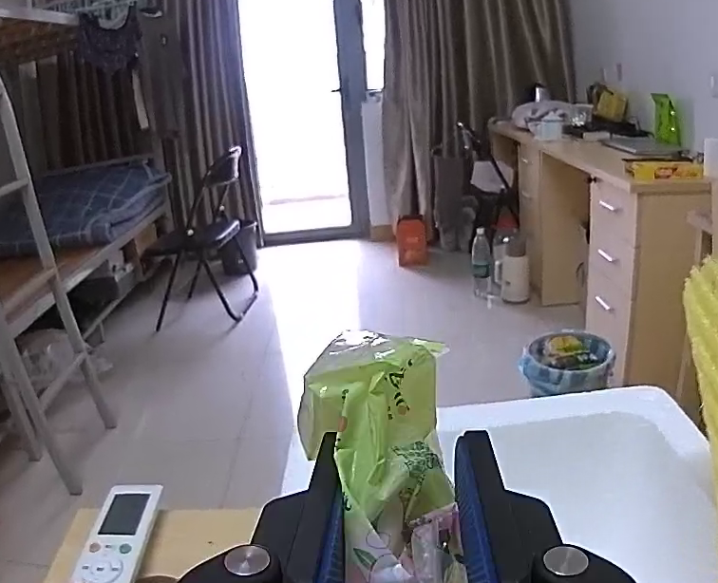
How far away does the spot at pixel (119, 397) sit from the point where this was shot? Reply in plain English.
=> The distance from the camera to the spot at pixel (119, 397) is 206 centimetres.
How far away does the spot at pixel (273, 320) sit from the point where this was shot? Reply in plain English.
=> The distance from the camera to the spot at pixel (273, 320) is 265 centimetres.
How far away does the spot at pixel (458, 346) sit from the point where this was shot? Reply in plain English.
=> The distance from the camera to the spot at pixel (458, 346) is 227 centimetres.
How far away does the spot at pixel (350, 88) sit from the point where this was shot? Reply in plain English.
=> The distance from the camera to the spot at pixel (350, 88) is 343 centimetres.
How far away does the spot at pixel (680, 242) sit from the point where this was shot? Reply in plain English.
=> The distance from the camera to the spot at pixel (680, 242) is 147 centimetres.
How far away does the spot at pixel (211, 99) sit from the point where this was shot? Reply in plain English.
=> The distance from the camera to the spot at pixel (211, 99) is 330 centimetres.
